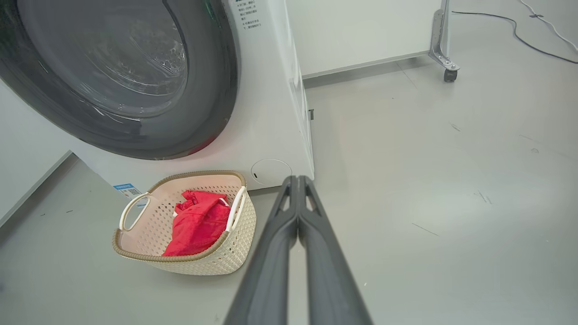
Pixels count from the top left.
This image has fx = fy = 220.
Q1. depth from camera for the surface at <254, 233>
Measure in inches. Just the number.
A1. 21.7

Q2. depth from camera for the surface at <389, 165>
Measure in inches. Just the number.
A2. 24.0

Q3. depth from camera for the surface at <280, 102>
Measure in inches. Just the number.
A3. 17.2

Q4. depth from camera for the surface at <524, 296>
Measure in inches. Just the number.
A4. 13.1

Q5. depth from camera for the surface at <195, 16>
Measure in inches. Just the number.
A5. 12.8

